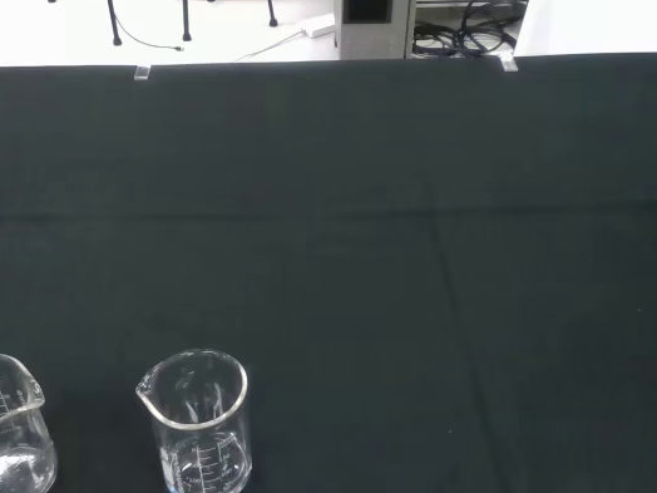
Any idea how far the surface at column 0, row 134 is from the surface at column 336, row 383, in cm? A rough figure will do.
Answer:
54 cm
Depth of the surface at column 653, row 386 from the viewer, in cm? A rough figure will do.
Answer:
64 cm
What's the distance between the surface at column 48, row 25 and the surface at column 532, row 280, in cm? A rough figure will do.
Answer:
249 cm
What depth would a depth sensor at the camera report for the surface at column 532, row 280, in cm? A rough figure will do.
Answer:
73 cm
